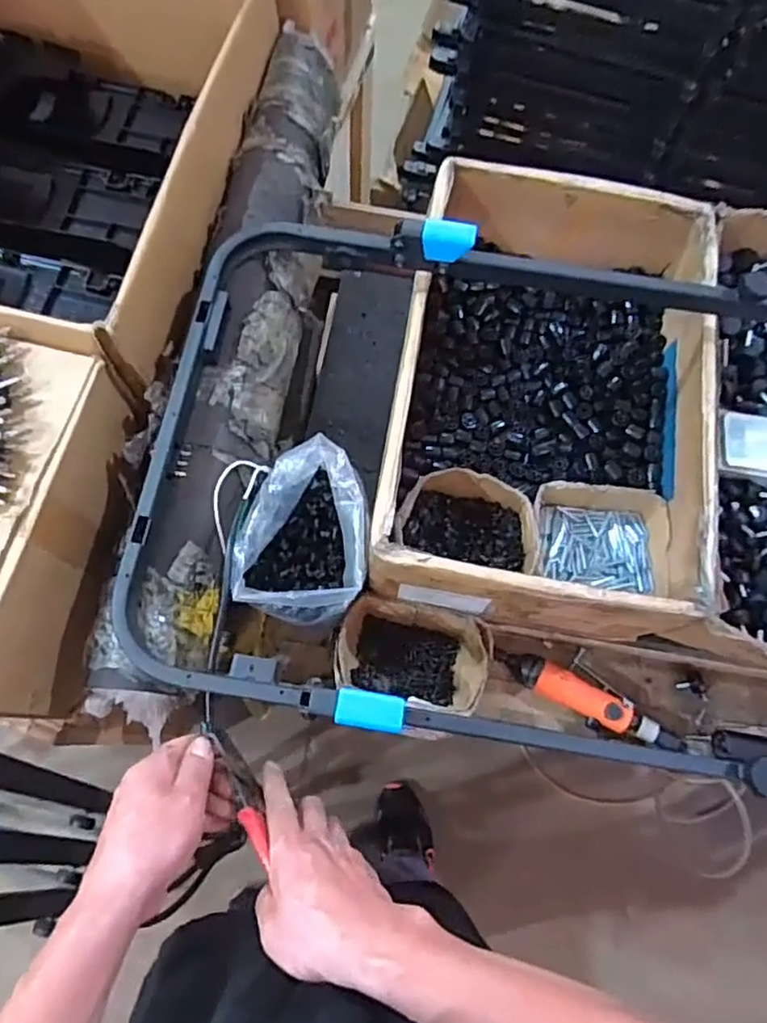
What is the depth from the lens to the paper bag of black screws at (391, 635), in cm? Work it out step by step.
Edges: (337, 637), (489, 672)
True span across the view: about 18.3 cm
Span in the image = sqrt((489 - 337)^2 + (672 - 637)^2) = 156 px
Focal length: about 640 px
Distance from the camera = focal length * true span / span in the image = 640 * 18.3 / 156 = 75.1 cm
